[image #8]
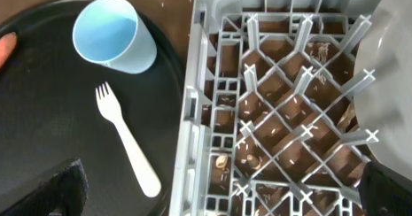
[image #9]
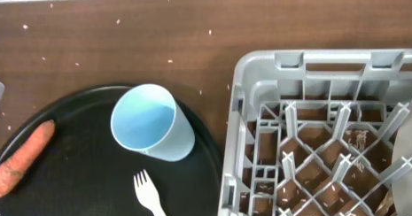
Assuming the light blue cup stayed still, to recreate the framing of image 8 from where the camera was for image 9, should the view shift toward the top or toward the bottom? Toward the bottom
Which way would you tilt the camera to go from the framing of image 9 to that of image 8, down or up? Down
